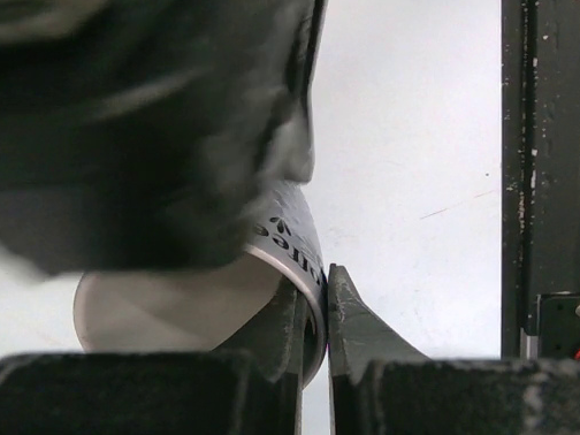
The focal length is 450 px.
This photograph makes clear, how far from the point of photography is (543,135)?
377mm

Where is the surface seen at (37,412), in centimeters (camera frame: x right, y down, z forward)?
(-1.8, 1.4, 3.4)

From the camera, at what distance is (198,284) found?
17.2 centimetres

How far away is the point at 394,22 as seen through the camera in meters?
0.39

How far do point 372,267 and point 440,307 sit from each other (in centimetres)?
7.7

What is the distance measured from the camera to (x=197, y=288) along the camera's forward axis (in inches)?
6.75

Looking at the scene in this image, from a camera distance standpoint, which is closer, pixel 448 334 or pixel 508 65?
pixel 508 65

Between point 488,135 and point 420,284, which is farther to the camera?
point 420,284

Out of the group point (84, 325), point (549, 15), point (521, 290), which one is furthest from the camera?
point (521, 290)

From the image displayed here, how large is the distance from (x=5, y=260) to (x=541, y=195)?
0.56 metres

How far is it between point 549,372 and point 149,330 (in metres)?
0.14

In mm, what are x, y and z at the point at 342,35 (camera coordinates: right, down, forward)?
(47, -162, 398)

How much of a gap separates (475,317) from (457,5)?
28.4cm

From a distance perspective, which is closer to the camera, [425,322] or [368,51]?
[368,51]

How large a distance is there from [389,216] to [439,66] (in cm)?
14.2

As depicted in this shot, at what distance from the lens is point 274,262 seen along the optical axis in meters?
0.11

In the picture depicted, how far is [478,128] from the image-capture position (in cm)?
38.9

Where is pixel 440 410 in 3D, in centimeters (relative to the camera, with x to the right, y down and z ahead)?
(1.1, 1.4, 3.2)

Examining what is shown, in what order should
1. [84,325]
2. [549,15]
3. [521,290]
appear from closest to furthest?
[84,325] → [549,15] → [521,290]

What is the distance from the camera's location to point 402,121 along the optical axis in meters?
0.40

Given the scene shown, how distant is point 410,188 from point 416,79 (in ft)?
0.32

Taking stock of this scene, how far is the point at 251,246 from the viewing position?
0.11 metres

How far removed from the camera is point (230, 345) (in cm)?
8.4
